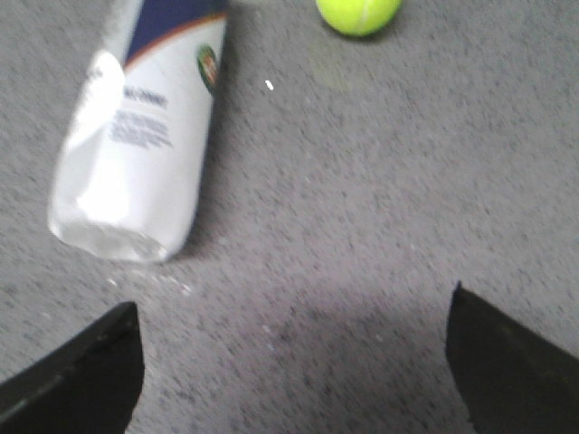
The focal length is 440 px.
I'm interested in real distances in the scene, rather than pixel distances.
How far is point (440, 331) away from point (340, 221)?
87 mm

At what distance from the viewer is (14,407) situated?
0.069m

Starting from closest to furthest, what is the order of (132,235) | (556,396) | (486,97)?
(556,396) → (132,235) → (486,97)

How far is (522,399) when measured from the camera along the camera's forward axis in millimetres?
82

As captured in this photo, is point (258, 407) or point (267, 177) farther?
point (267, 177)

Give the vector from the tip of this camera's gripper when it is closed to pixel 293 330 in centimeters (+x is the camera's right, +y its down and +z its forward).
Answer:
(0.1, 3.9, 14.0)

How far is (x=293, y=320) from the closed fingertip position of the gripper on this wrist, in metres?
0.146

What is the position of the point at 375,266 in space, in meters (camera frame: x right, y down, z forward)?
(0.055, 0.037, 0.274)

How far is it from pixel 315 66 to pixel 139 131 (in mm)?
166

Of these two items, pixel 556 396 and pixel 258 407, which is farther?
pixel 258 407

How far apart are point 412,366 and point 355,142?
0.152 metres

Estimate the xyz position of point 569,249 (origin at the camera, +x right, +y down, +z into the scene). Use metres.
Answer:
(0.178, 0.027, 0.284)

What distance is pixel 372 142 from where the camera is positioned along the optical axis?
0.317 metres

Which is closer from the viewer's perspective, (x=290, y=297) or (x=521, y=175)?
(x=290, y=297)

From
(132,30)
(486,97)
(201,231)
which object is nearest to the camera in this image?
(132,30)

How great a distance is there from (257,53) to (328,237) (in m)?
0.163

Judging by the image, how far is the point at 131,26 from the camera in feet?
0.837

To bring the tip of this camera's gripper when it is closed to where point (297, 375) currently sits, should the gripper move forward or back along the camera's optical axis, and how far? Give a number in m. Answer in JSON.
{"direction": "forward", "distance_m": 0.129}

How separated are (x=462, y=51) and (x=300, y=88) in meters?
0.137

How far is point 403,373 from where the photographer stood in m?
0.247

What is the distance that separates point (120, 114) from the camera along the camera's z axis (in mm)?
232

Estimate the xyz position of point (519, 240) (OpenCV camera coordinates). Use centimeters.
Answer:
(14.8, 2.2, 28.6)

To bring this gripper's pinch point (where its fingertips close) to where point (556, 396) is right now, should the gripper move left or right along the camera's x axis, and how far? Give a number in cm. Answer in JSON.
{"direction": "right", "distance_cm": 4.0}

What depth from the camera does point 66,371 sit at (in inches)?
3.19

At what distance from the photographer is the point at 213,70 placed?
286mm

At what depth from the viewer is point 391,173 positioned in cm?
30.6

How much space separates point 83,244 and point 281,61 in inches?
7.82
